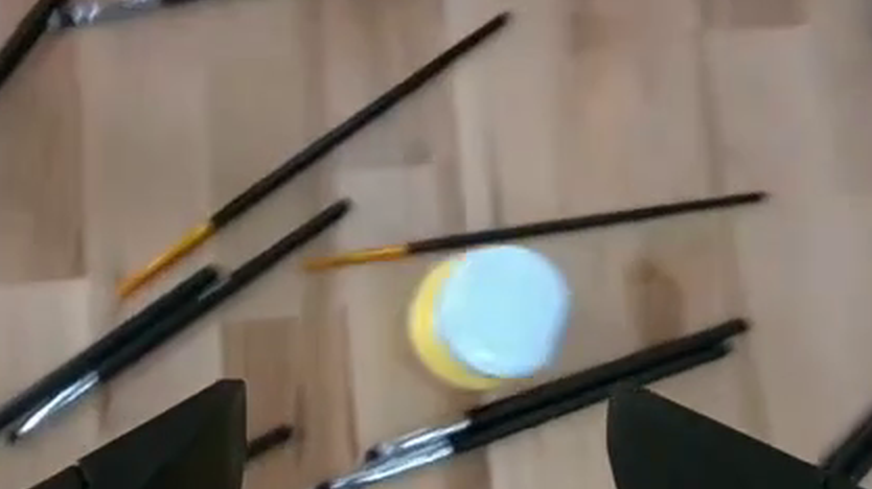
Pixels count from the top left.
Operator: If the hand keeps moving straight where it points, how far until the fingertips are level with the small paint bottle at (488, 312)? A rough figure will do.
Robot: 0.03 m along the approach axis.
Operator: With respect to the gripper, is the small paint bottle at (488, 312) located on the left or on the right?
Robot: Looks like right.
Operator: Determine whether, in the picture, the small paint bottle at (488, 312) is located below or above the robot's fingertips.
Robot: In the picture, the small paint bottle at (488, 312) is above the robot's fingertips.
